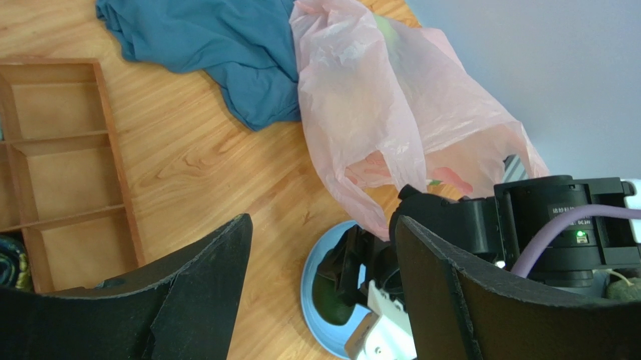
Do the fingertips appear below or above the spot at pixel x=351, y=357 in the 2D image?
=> The fingertips appear above the spot at pixel x=351, y=357 in the 2D image.
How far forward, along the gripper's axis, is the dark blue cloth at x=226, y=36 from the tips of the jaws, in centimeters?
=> That'd be 36.7 cm.
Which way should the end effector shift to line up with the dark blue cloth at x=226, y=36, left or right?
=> The answer is left.
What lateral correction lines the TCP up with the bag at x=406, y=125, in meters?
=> Approximately 0.098 m to the right.
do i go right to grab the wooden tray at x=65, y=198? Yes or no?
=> no
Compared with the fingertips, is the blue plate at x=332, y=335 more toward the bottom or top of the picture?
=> The blue plate at x=332, y=335 is nearer the bottom of the picture than the fingertips.
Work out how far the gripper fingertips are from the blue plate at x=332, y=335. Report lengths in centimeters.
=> Around 36.7 cm, I'd say.
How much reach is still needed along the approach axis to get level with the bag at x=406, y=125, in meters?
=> Around 0.228 m forward.
